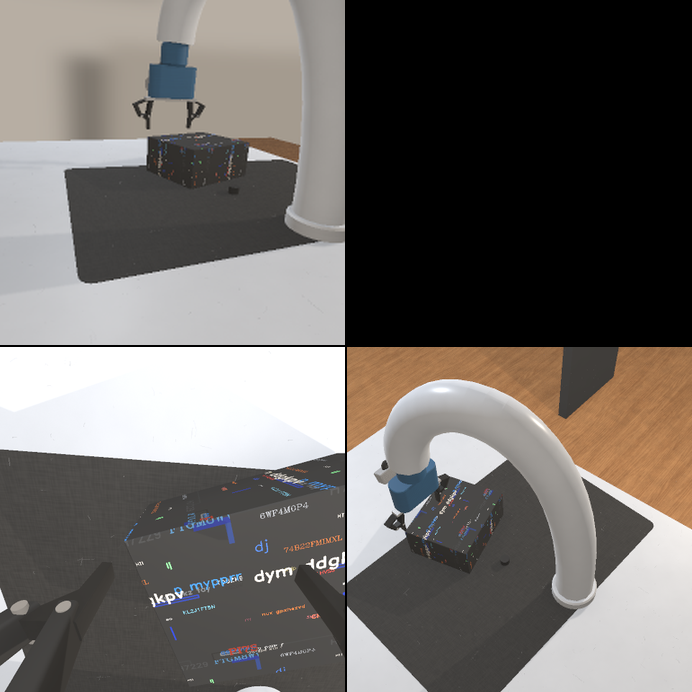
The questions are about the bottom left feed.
- estimated depth of the spot at <141, 457>: 6.5 in
- the box at pixel <255, 552> camera distance: 4.1 in
- depth to the spot at <344, 479>: 3.7 in
- estimated depth of the spot at <326, 555>: 4.0 in
- the spot at <230, 432> z distance from camera: 5.9 in
